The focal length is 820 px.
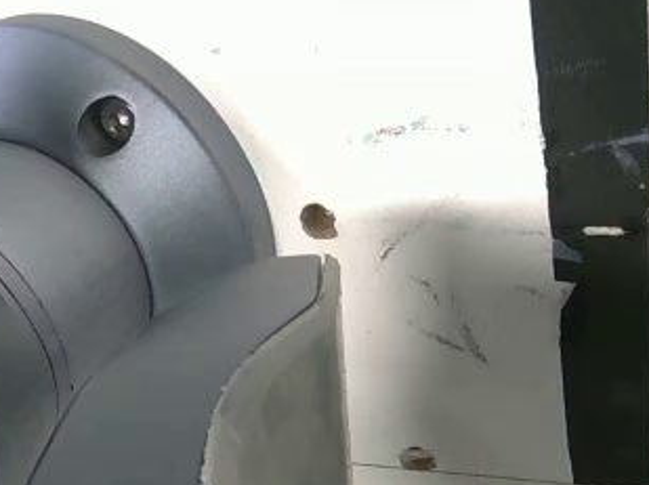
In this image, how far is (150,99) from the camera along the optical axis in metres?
0.18

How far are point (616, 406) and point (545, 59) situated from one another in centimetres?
8.1

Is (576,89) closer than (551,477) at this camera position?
Yes

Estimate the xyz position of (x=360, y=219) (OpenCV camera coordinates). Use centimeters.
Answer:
(0.8, -0.5, 18.9)

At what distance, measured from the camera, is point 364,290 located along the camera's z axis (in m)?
0.20

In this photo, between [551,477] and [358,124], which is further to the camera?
[551,477]

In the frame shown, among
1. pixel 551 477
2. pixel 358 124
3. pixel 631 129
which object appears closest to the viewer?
pixel 631 129

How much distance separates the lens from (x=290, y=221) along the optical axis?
196 mm

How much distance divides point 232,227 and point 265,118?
0.084 feet

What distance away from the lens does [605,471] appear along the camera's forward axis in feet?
0.64

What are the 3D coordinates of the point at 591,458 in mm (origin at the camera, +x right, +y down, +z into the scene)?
(65, 53, 194)

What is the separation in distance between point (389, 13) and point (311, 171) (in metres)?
0.04

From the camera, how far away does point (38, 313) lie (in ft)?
0.53

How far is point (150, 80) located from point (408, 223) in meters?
0.06

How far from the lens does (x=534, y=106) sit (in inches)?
6.44

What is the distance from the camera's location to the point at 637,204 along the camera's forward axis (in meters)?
0.16

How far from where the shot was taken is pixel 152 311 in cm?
19.5

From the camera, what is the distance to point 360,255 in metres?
0.19

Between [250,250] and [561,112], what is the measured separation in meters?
0.07

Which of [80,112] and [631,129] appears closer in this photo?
[631,129]

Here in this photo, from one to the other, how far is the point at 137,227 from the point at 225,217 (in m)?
0.02

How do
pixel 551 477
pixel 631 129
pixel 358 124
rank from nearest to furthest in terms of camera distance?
pixel 631 129 → pixel 358 124 → pixel 551 477

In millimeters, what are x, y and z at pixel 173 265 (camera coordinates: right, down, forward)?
(-35, 6, 191)
